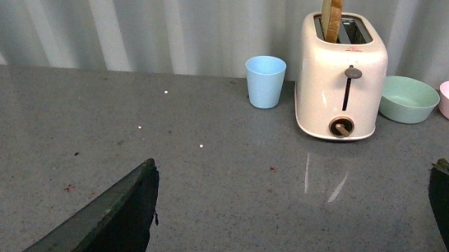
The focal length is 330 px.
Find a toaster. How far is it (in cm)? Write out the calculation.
Location: (342, 73)
Edge pixels: (299, 71), (383, 81)
Span in pixels = sqrt((383 - 299)^2 + (81 - 71)^2) = 85 px
True span ≈ 13.1 cm
Depth = focal length * true span / span in pixels = 330 * 13.1 / 85 = 50.9 cm
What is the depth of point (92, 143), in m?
0.537
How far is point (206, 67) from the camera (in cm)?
76.8
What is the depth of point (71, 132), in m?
0.559
